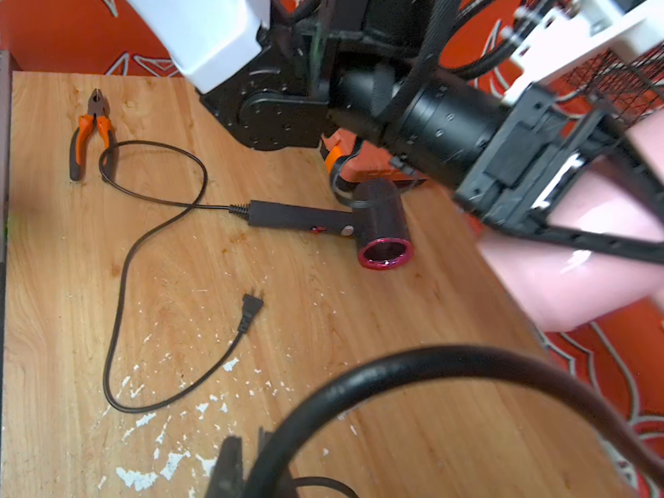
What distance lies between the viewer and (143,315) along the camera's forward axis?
0.394m

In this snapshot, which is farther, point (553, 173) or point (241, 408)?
point (241, 408)

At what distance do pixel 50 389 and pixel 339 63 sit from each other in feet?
1.251

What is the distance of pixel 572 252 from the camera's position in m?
0.227

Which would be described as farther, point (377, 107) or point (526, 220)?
point (377, 107)

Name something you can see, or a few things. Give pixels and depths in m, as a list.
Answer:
- plug (251, 308): 0.447 m
- black hair dryer (333, 221): 0.539 m

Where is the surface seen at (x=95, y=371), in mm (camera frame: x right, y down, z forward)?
(-248, 121, 345)

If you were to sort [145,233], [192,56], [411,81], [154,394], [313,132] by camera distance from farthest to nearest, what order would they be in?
[145,233], [154,394], [313,132], [411,81], [192,56]

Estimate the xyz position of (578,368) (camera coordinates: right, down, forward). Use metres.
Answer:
(0.353, 0.166, 0.646)

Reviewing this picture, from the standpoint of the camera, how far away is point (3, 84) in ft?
1.486

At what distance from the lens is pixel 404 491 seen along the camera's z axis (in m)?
0.436

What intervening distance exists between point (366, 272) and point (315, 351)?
0.151 m

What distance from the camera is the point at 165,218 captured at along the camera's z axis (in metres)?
0.466

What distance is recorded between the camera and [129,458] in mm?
326

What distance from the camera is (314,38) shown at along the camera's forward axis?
9.07 inches

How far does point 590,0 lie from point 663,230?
120 millimetres

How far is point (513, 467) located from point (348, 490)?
8.95 inches

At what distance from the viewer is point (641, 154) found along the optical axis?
0.212 m
